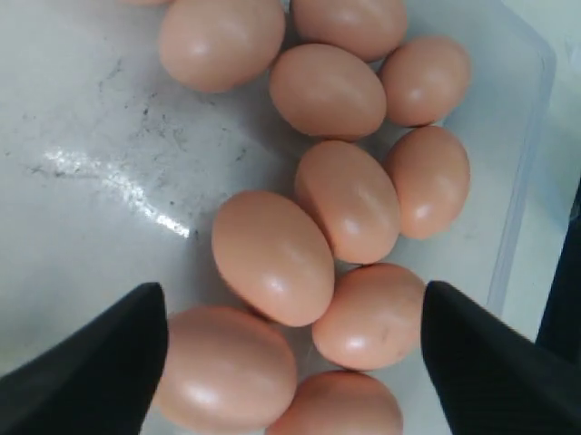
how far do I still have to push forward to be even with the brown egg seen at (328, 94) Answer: 0.092 meters
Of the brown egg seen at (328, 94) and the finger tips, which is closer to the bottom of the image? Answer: the finger tips
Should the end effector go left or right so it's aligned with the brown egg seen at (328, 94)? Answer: right
